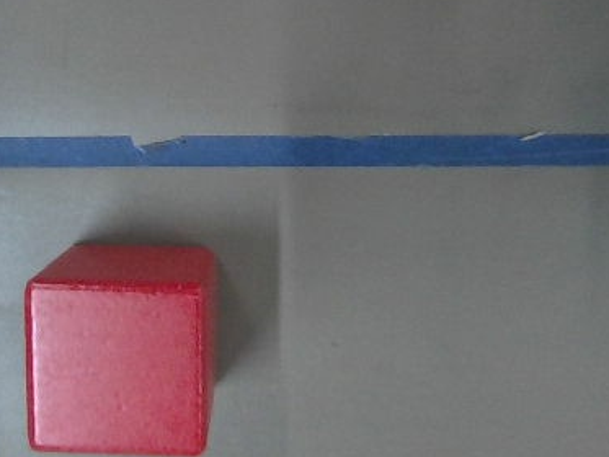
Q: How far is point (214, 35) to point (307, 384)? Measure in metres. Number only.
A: 0.110
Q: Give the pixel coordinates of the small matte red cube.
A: (118, 351)
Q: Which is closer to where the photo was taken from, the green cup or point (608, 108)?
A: can't see any green cup
